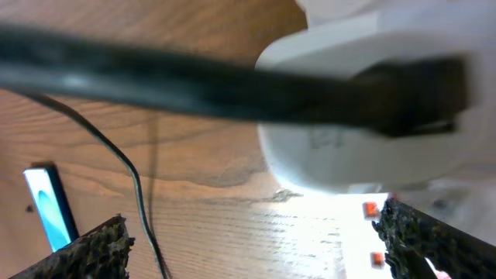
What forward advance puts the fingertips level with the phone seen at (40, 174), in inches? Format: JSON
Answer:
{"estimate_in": 7.0}
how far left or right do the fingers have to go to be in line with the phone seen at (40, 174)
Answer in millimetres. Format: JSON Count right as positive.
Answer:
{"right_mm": -244}
